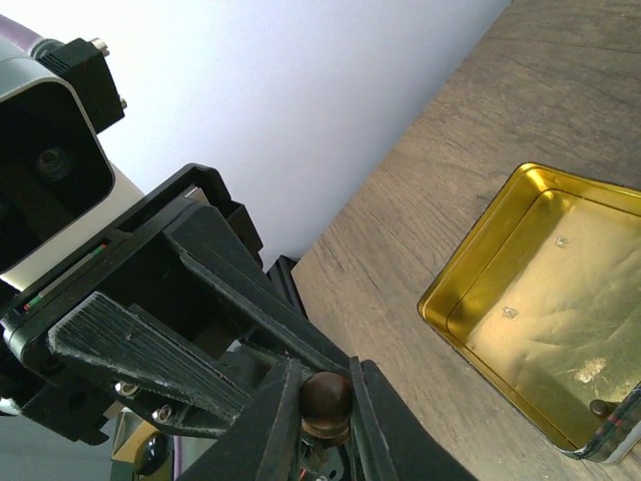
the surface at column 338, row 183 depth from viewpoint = 27.2 in
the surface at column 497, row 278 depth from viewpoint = 14.7 in
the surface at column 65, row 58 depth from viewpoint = 3.6 in
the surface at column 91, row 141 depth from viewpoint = 4.1 in
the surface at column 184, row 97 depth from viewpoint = 21.7 in
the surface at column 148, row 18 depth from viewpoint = 19.3 in
